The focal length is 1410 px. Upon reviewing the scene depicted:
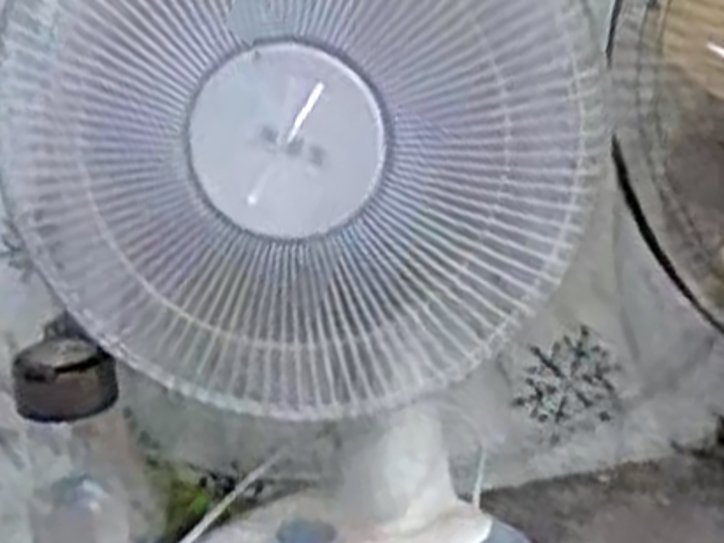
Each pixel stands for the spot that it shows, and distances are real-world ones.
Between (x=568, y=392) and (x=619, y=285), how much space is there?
3.54 inches

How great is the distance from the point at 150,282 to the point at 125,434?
27.1 centimetres

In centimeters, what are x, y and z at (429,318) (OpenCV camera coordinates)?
(3.7, 2.6, 76.4)

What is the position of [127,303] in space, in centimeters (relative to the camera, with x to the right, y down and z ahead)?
(-12.7, 1.7, 77.1)

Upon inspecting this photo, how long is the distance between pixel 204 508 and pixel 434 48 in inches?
16.63

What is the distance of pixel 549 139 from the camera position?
70.9 cm

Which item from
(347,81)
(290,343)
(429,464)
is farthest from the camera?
(429,464)

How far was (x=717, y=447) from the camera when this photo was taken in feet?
3.512

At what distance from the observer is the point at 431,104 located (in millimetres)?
753

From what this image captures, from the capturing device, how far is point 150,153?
72.9 centimetres

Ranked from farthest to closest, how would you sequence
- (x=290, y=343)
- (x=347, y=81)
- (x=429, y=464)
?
(x=429, y=464)
(x=290, y=343)
(x=347, y=81)

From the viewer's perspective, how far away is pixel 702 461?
1.060 metres

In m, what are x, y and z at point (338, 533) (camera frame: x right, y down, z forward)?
(-0.015, 0.164, 0.887)

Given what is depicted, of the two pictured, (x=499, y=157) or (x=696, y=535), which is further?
(x=696, y=535)

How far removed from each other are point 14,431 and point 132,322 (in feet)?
0.760

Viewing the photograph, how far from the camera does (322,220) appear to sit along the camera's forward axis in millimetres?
700

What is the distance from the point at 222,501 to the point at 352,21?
38.6cm

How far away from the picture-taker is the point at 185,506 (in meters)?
1.006

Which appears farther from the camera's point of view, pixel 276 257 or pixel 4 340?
pixel 4 340

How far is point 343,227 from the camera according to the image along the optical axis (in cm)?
71.2

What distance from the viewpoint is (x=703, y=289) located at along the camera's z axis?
3.024ft

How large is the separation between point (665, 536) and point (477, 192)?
1.147 ft

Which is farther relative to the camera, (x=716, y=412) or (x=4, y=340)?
(x=716, y=412)
